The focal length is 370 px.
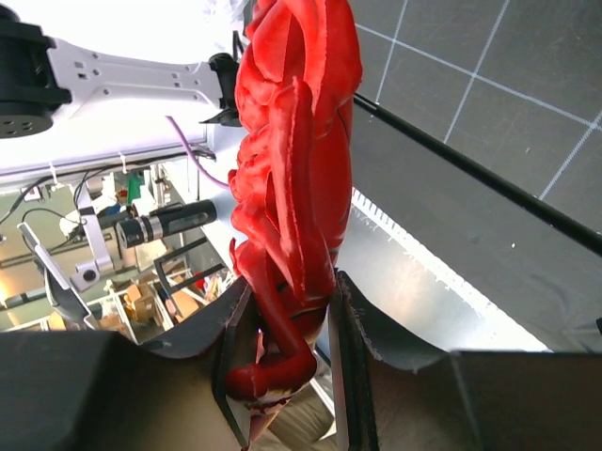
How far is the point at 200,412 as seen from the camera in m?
0.061

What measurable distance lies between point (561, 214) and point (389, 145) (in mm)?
195

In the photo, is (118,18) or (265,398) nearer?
(265,398)

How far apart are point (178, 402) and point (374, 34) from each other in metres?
0.454

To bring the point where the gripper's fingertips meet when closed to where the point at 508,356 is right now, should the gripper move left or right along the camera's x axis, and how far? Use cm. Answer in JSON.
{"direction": "right", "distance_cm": 2.1}

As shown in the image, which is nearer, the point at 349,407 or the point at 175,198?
the point at 349,407

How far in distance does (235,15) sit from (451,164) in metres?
0.445

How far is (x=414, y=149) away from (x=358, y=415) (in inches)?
15.39

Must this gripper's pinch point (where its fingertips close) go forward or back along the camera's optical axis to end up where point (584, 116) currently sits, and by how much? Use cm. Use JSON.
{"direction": "forward", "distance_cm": 13.3}

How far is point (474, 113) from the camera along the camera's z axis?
1.152ft

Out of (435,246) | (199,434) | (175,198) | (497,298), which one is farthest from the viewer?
(175,198)

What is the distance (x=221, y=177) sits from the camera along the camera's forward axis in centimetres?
89.8

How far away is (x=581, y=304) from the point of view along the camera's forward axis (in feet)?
1.039

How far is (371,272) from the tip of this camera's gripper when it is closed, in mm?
405

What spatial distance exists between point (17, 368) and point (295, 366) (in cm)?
8.2

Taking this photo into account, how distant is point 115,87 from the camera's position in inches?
14.06

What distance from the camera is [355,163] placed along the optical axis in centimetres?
49.9

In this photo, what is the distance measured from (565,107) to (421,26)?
161 millimetres

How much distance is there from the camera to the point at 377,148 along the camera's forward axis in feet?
1.510

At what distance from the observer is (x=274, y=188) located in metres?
0.106

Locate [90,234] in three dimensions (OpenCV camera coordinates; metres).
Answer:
(-0.448, 0.020, 0.774)

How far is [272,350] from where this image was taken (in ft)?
0.385

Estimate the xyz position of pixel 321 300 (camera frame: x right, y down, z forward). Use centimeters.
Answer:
(0.6, 2.4, 11.6)

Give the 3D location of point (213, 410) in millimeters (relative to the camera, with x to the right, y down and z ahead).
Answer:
(-15, 32, 62)

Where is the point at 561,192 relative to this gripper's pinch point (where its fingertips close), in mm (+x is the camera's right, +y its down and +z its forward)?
(223, -46, 161)

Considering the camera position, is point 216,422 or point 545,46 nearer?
point 216,422

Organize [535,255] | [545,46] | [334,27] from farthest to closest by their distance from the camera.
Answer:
[535,255] > [545,46] > [334,27]
